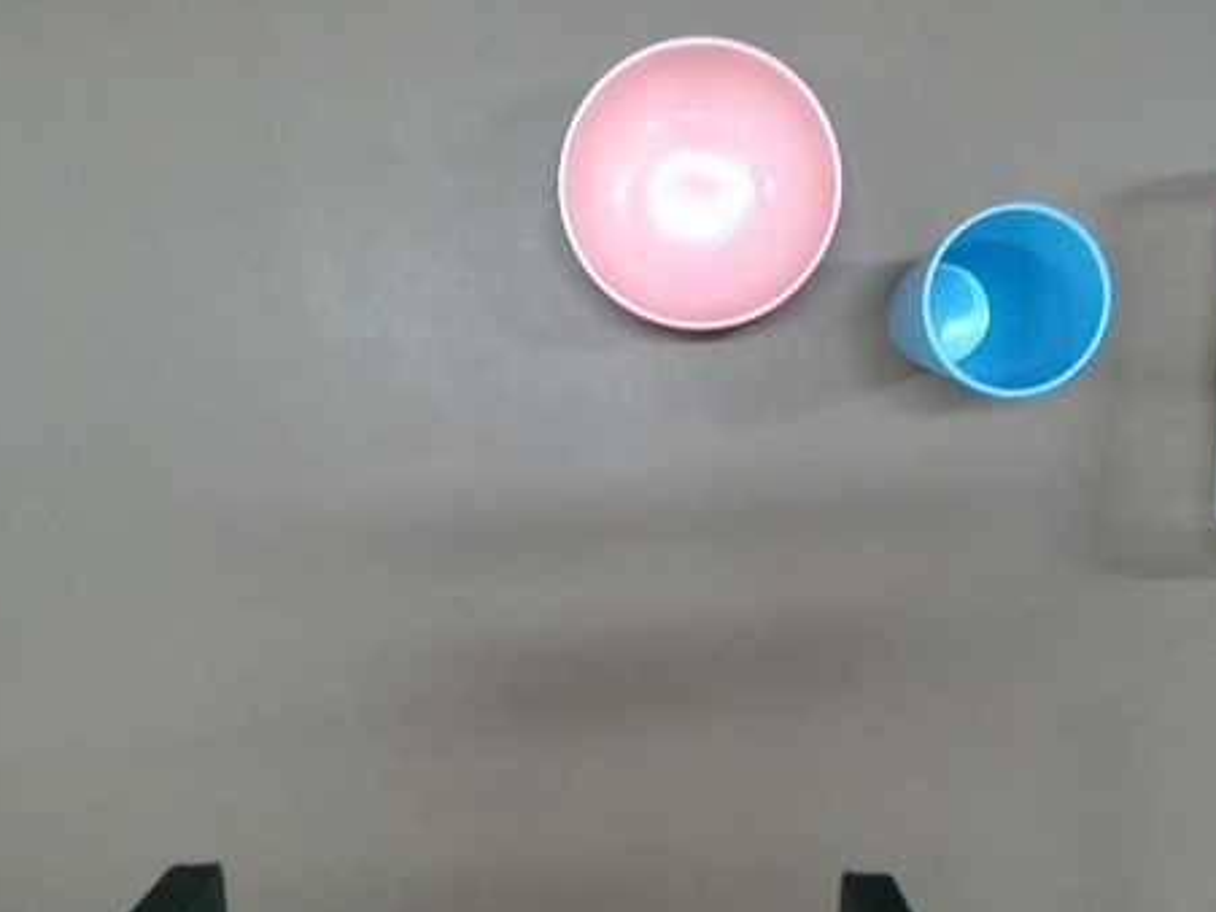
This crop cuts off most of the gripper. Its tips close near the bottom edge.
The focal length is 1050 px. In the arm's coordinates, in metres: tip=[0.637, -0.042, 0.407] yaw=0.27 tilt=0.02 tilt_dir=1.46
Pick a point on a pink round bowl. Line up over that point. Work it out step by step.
Pink round bowl: pixel (702, 182)
Going straight down, the gripper lands at: (578, 551)
Offset right in the image ≈ 0.067 m
Offset up in the image ≈ 0.192 m
Image right, in the arm's axes = (cos(yaw), sin(yaw)) = (cos(0.27), sin(0.27)) = (0.964, 0.267)
Image up, in the arm's axes = (-sin(yaw), cos(yaw)) = (-0.267, 0.964)
Move = offset right · image right + offset up · image up = 0.067 · (0.964, 0.267) + 0.192 · (-0.267, 0.964) = (0.013, 0.203) m
Target = tip + move = (0.637, -0.042) + (0.013, 0.203) = (0.650, 0.161) m
Length of the move = √(0.013² + 0.203²) = 0.203 m
Lined up before moving (within 0.02 m)? 0.203 ≥ 0.02, so no
